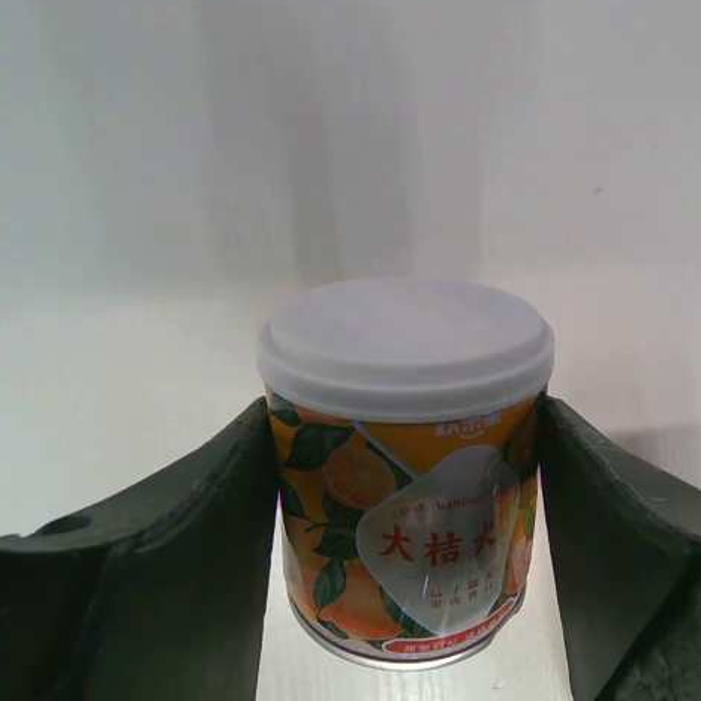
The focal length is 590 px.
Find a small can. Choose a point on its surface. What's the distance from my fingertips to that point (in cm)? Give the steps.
Where the fingertips would meet: pixel (413, 415), depth ~ 14.9 cm
Small can: pixel (406, 382), depth ~ 10.9 cm
Ahead = object depth - fingertip depth = 10.9 - 14.9 = -4.0 cm
Right of the fingertips ~ -0.1 cm
Down from the fingertips ~ -1.1 cm
Straight-line distance = sqrt(ahead**2 + right**2 + down**2) = sqrt((-4.0)**2 + (-0.1)**2 + (-1.1)**2) = 4.1 cm
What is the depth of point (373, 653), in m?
0.13
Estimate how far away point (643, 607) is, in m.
0.08
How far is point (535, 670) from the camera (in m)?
0.24
